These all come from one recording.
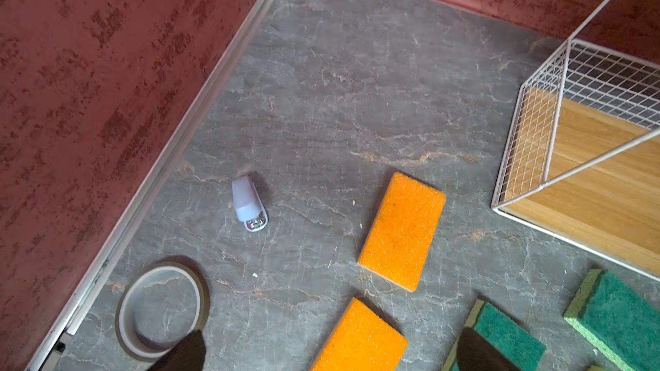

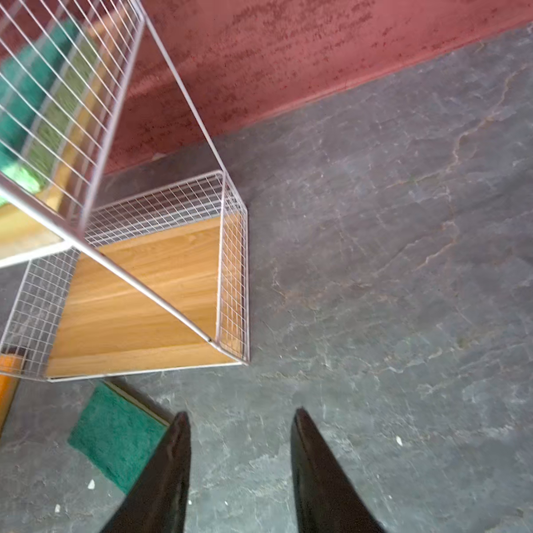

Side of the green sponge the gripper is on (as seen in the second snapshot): right
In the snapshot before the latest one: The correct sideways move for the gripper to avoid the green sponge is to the left.
